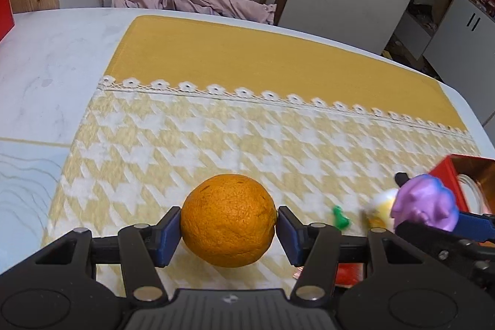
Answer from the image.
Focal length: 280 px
Measured across, the orange at [229, 215] comes to 4.7 cm.
Looking at the yellow cloth at [175, 50] and the orange at [229, 215], what sits nearer the lens is the orange.
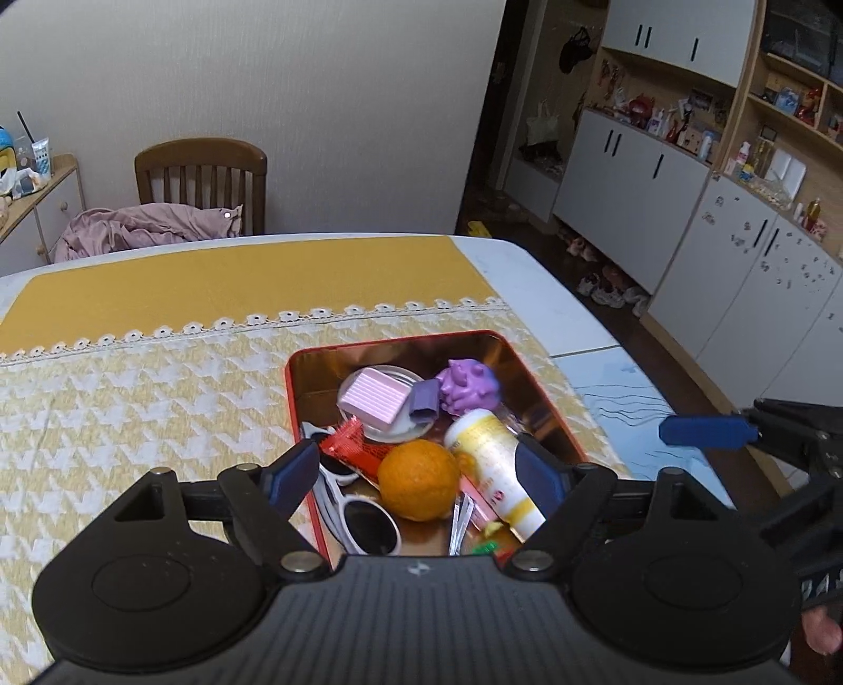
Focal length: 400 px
Measured across, the pink box at [375, 398] comes to 4.3 cm.
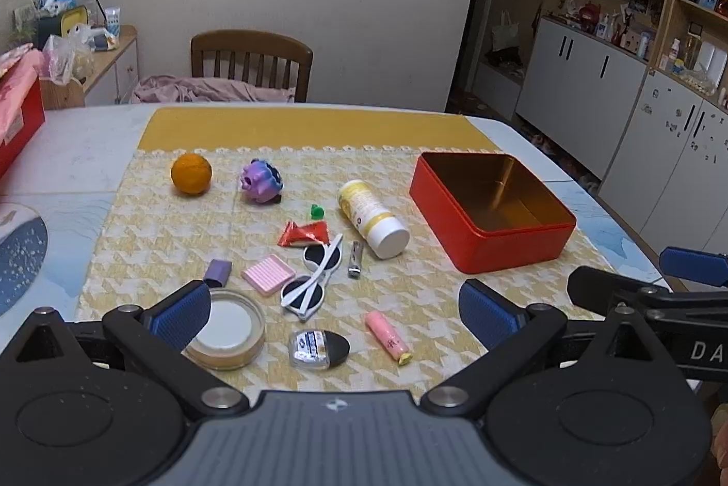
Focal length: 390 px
Measured across, the purple toy at [260, 179] comes to 5.4 cm.
